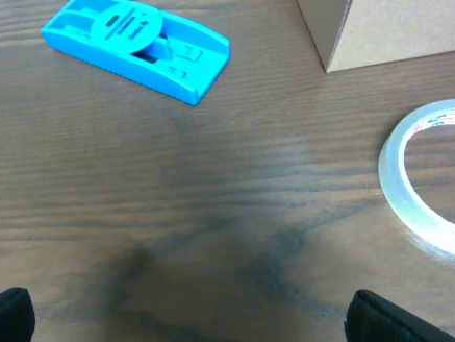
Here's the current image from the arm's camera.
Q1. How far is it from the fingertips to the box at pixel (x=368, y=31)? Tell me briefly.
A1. About 21.1 centimetres.

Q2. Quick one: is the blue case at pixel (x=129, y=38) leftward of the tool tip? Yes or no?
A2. Yes.

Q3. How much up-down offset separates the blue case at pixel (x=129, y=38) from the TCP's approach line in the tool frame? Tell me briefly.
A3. Estimate: 6.2 centimetres up.

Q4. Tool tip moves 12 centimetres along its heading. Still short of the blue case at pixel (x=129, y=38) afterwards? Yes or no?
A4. Yes.

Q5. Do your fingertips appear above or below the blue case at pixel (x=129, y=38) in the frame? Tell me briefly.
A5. The fingertips appear below the blue case at pixel (x=129, y=38) in the frame.

